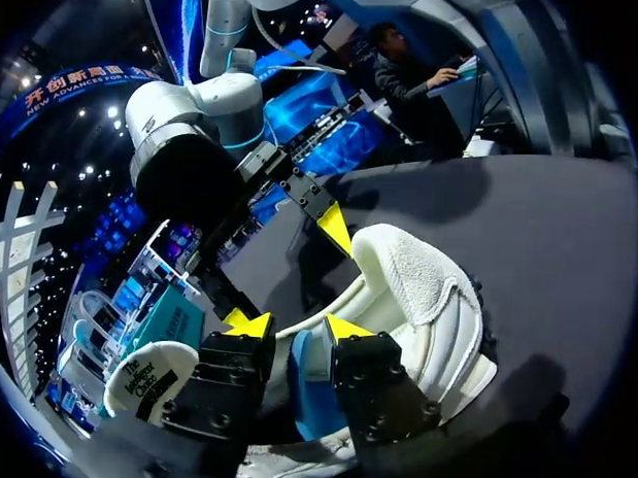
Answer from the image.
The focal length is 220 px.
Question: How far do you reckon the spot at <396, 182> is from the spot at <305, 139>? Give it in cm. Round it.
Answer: approximately 223 centimeters

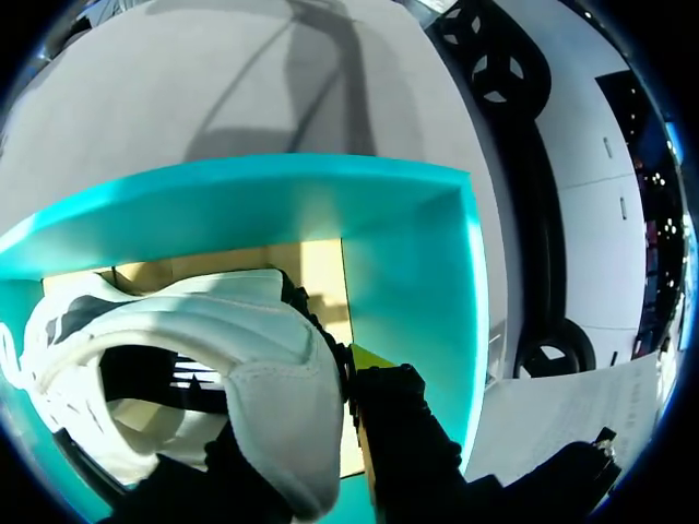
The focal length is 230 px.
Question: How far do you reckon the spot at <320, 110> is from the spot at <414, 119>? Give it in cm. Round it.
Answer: approximately 13 centimeters

